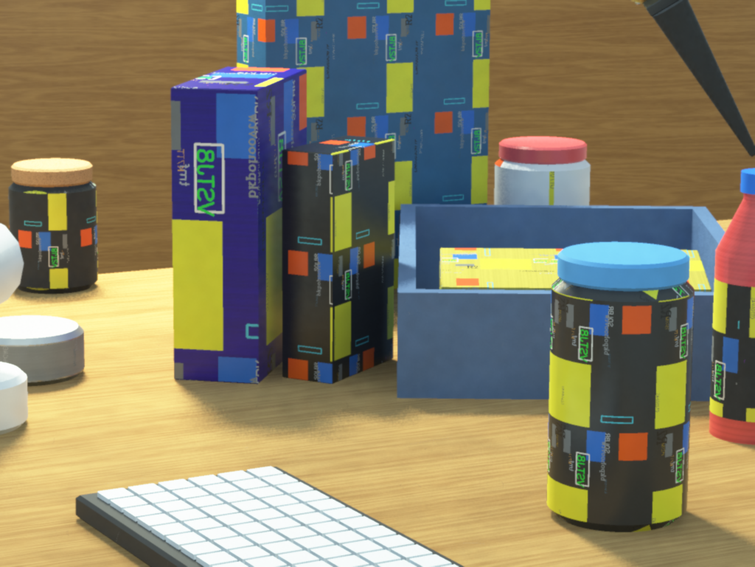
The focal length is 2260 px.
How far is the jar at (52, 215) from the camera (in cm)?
194.2
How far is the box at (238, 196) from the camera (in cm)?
174.3
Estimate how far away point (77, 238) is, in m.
1.918
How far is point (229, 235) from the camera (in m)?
1.598
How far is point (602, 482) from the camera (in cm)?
126.9
